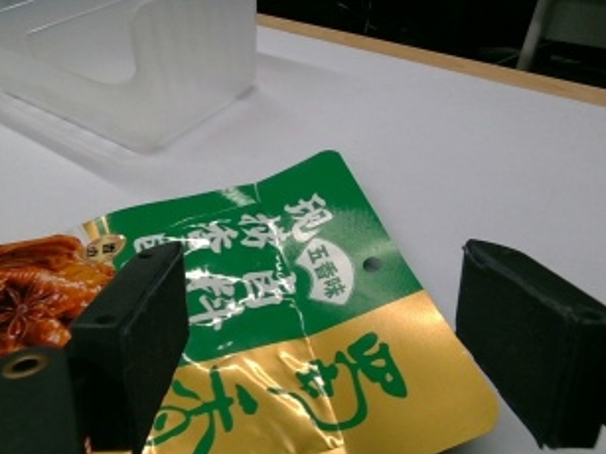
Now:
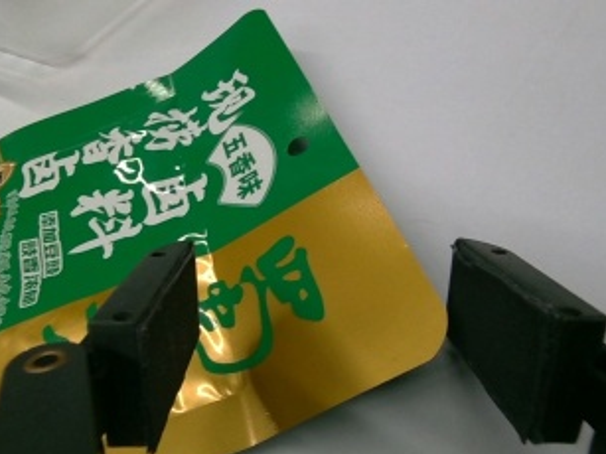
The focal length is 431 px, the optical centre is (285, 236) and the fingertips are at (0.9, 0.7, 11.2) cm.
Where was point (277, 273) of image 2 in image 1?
[365, 359]
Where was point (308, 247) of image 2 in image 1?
[389, 343]
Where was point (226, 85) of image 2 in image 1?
[306, 204]
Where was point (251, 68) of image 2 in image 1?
[327, 194]
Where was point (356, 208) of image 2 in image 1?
[424, 319]
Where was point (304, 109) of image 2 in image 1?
[375, 236]
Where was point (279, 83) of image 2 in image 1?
[352, 212]
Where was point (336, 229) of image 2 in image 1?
[410, 333]
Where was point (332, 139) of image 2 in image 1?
[400, 264]
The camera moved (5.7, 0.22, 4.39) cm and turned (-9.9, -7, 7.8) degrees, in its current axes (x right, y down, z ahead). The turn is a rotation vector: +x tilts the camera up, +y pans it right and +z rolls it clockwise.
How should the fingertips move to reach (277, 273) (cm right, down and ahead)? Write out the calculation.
Match in image 1: (365, 359)
Lens distortion: small
Corrected for the turn = (365, 359) rotated by (9.9, 7, -7.8) degrees = (429, 269)
Shift in x = 429 − 277 = 152 px
Pixels from centre = 429 − 285 = 144 px
Depth = (focal length × move right − pixels from centre × move ahead) ÷ shift = (431 × 5.7 − 144 × 4.39) ÷ 152 = (2456.7 − 632.16) ÷ 152 = 1824.54 ÷ 152 = 12.0 cm
Right of the camera = (x − centre x) × depth ÷ focal length = (277 − 285) × 12.0 ÷ 431 = -0.2 cm
Down from the camera = (y − centre y) × depth ÷ focal length = (273 − 236) × 12.0 ÷ 431 = 1.0 cm
From the fingertips = (right, down, depth) − fingertips = (-0.2, 1.0, 12.0) − (0.9, 0.7, 11.2) = (-1.1, 0.3, 0.8) cm
Would closing now pinch that exact spot? maybe
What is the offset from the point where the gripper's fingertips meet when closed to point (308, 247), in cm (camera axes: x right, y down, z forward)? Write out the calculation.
Match in image 1: (389, 343)
Lens distortion: small
Corrected for the turn = (389, 343) rotated by (9.9, 7, -7.8) degrees = (452, 250)
Shift in x = 452 − 308 = 144 px
Pixels from centre = 452 − 285 = 167 px
Depth = (focal length × move right − pixels from centre × move ahead) ÷ shift = (431 × 5.7 − 167 × 4.39) ÷ 144 = (2456.7 − 733.13) ÷ 144 = 1723.57 ÷ 144 = 12.0 cm
Right of the camera = (x − centre x) × depth ÷ focal length = (308 − 285) × 12.0 ÷ 431 = 0.6 cm
Down from the camera = (y − centre y) × depth ÷ focal length = (247 − 236) × 12.0 ÷ 431 = 0.3 cm
From the fingertips = (right, down, depth) − fingertips = (0.6, 0.3, 12.0) − (0.9, 0.7, 11.2) = (-0.3, -0.4, 0.8) cm
Would closing now pinch that exact spot? maybe
